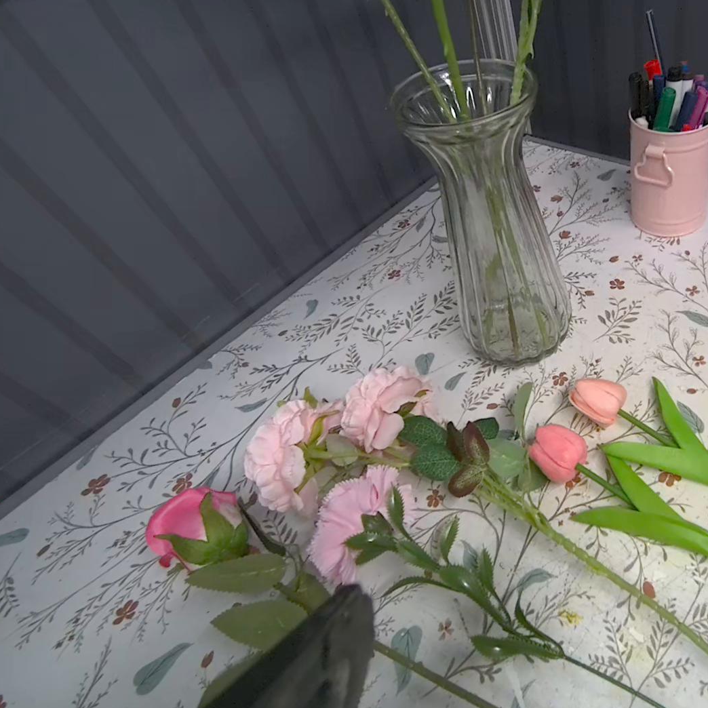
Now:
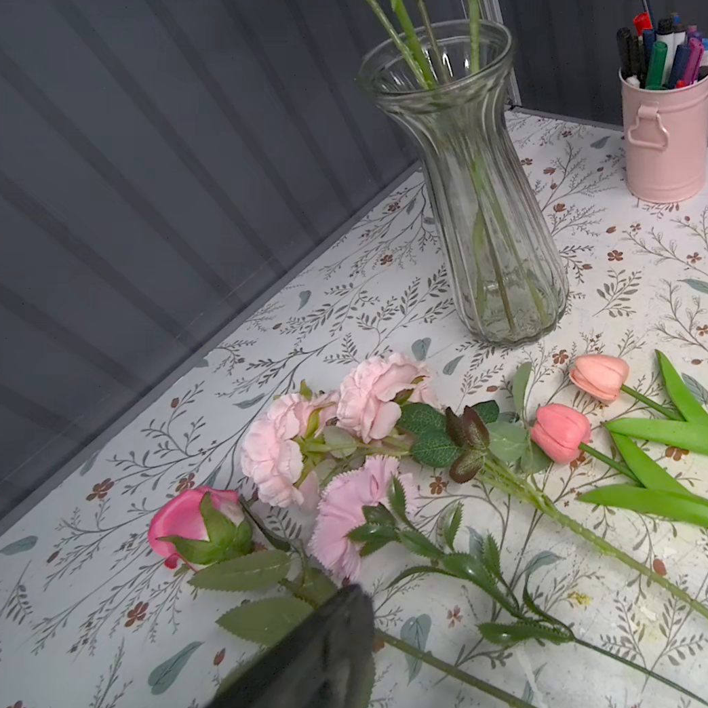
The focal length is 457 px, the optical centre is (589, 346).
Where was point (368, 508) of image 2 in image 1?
[367, 517]
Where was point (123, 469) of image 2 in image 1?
[120, 466]
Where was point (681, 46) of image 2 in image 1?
[689, 93]
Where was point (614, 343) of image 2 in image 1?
[613, 368]
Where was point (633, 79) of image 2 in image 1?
[641, 120]
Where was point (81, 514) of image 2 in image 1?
[75, 509]
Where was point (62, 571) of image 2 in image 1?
[51, 565]
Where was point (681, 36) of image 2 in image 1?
[689, 84]
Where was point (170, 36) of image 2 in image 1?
[205, 52]
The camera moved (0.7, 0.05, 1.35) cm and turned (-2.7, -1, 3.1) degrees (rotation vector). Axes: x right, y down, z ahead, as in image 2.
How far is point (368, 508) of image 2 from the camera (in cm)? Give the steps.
Match in image 1: (367, 517)
Lens distortion: small, but non-square pixels can throw off triangulation
Depth ~ 30.0 cm
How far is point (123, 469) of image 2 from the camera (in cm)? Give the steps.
Match in image 1: (120, 466)
Lens distortion: small, but non-square pixels can throw off triangulation
Depth ~ 38.4 cm
